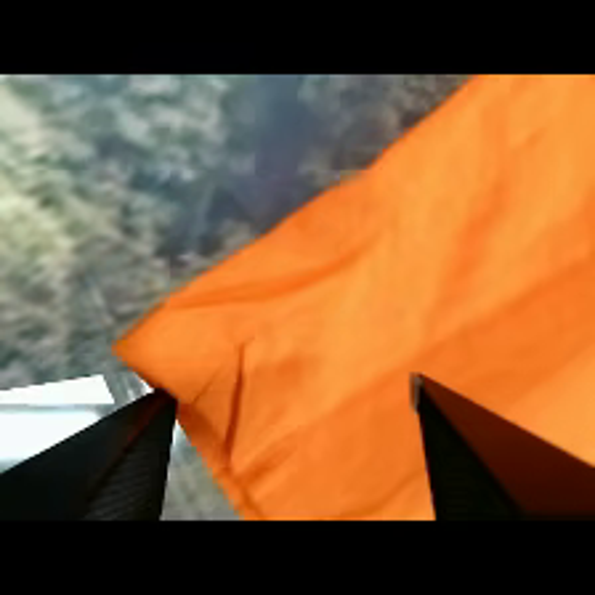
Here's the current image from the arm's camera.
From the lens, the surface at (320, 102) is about 13.9 centimetres away.
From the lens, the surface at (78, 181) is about 12.4 centimetres away.
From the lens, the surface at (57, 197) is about 12.4 centimetres away.
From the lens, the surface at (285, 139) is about 14.0 centimetres away.
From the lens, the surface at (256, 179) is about 14.2 centimetres away.
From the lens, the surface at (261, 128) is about 13.6 centimetres away.
